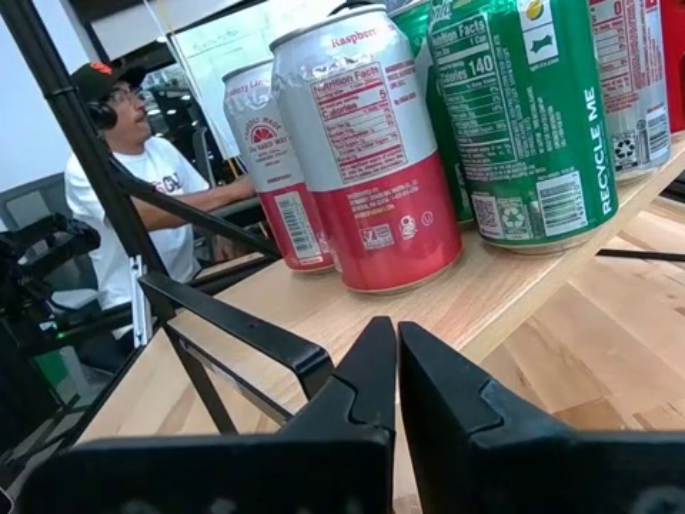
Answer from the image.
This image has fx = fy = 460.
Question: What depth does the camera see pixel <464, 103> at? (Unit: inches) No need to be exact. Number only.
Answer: 7

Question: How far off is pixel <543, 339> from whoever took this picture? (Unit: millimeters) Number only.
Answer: 389

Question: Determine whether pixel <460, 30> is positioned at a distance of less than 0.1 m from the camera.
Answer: Nope.

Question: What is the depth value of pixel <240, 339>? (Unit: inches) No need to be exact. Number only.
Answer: 6

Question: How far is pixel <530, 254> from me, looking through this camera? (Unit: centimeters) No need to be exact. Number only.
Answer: 21

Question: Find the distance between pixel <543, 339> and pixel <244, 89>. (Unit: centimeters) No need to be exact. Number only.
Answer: 31

